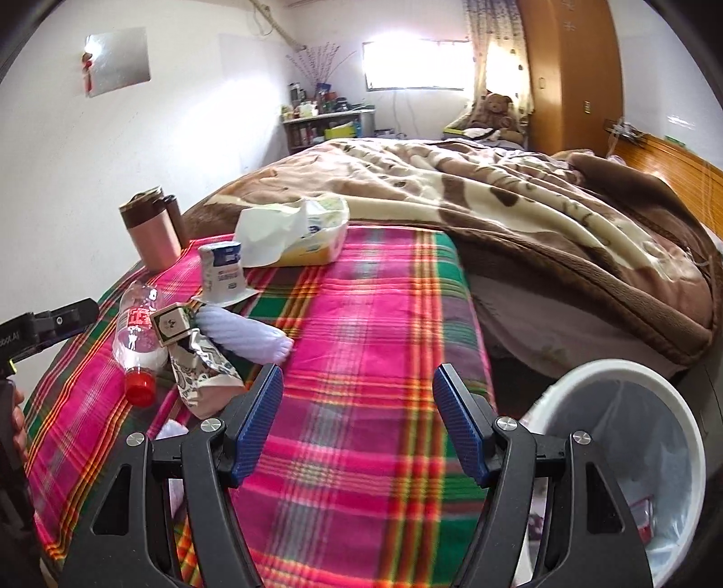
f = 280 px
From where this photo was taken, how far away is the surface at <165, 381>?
21.4 cm.
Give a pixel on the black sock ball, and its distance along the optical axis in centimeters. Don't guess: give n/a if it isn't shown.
n/a
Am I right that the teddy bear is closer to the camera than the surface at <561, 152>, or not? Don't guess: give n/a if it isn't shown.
No.
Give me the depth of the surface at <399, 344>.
22.6 cm.
